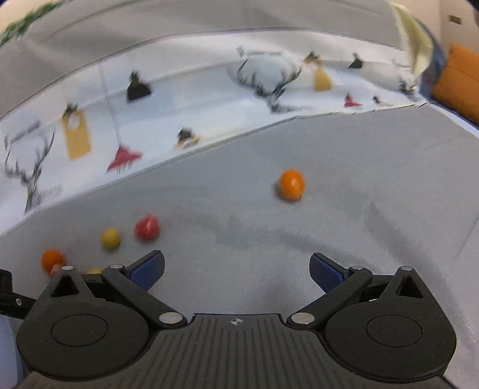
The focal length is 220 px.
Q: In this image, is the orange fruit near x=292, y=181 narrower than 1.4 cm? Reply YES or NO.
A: NO.
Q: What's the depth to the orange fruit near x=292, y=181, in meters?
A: It's about 0.272 m away.
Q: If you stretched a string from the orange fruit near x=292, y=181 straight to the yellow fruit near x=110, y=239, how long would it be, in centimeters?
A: Straight line: 23.7 cm.
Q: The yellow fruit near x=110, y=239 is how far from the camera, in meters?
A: Depth: 0.239 m.
